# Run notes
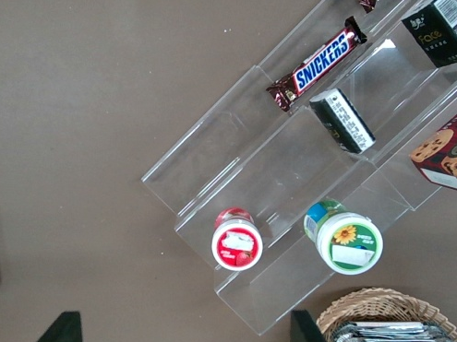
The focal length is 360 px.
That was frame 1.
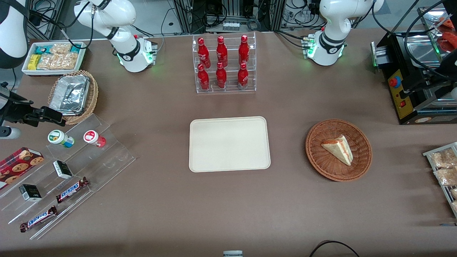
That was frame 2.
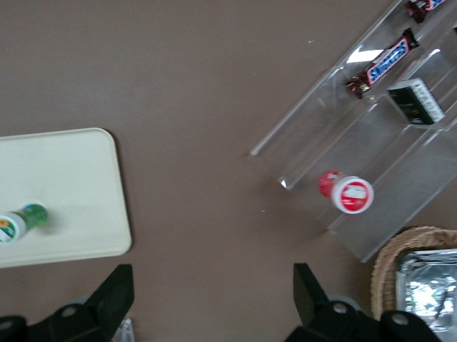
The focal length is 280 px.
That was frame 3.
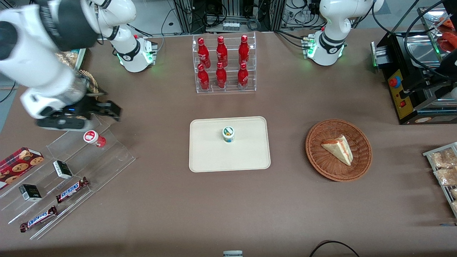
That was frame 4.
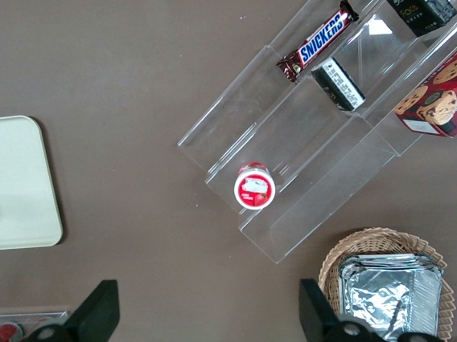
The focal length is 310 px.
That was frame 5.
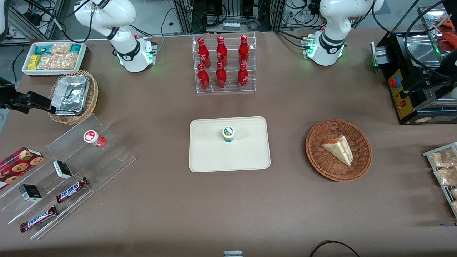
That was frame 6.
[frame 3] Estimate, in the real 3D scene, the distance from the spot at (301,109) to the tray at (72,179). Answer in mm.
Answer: 483 millimetres.
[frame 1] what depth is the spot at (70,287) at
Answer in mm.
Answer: 560 millimetres.
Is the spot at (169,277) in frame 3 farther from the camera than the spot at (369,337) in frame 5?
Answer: Yes.
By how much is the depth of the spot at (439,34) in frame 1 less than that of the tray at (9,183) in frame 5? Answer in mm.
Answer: 227 millimetres.
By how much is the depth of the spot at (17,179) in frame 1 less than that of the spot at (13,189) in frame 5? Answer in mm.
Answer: 85 millimetres.
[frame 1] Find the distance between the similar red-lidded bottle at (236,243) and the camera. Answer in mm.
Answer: 378 millimetres.
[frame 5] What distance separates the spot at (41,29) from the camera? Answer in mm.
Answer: 562 millimetres.
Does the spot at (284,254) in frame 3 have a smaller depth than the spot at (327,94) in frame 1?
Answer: No.
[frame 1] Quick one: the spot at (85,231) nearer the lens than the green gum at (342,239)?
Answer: No.
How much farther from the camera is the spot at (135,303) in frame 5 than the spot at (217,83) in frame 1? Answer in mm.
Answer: 126 millimetres.
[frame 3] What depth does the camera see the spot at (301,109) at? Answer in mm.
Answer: 545 millimetres.
